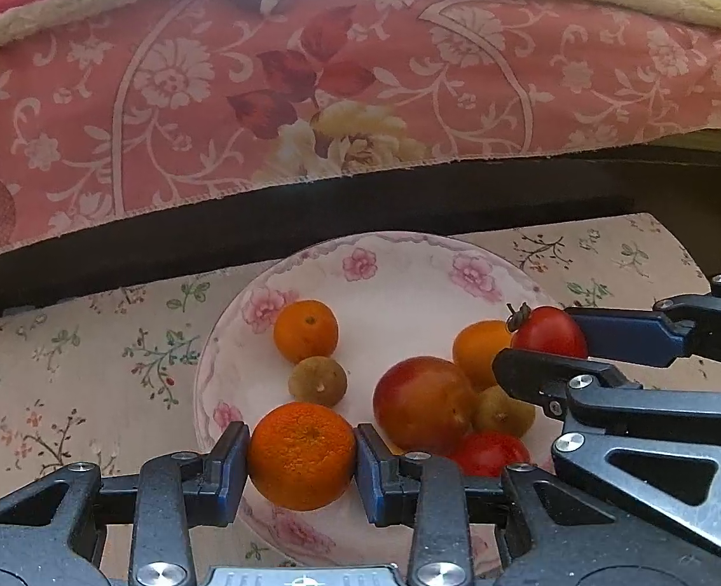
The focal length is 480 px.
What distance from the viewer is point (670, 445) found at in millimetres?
80

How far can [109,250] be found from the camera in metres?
0.27

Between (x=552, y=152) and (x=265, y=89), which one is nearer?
(x=265, y=89)

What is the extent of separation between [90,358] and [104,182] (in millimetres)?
105

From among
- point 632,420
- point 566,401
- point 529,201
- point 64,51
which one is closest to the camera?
point 632,420

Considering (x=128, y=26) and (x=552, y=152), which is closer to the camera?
(x=128, y=26)

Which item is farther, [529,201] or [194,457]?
[529,201]

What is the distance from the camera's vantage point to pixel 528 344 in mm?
160

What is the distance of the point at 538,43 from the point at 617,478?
10.21 inches

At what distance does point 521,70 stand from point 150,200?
235 millimetres

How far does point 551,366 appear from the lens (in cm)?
14.1

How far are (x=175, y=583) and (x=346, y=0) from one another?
26.6 centimetres

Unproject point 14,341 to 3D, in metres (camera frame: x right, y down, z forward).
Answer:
(-0.225, 0.029, 0.250)

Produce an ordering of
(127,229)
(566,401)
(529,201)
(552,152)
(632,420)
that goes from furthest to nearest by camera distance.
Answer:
(529,201) → (552,152) → (127,229) → (566,401) → (632,420)

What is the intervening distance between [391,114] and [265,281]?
0.12 meters

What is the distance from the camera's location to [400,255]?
0.877ft

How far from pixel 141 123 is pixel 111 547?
0.724 feet

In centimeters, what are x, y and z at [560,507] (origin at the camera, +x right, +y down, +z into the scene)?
(4.3, 4.3, 8.5)

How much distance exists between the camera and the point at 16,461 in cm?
19.6

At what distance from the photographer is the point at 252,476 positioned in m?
0.13

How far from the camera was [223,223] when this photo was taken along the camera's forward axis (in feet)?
0.90

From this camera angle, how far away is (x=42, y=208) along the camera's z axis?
0.777 ft

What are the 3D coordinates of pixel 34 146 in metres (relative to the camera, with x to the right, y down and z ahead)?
(-0.187, -0.091, 0.222)
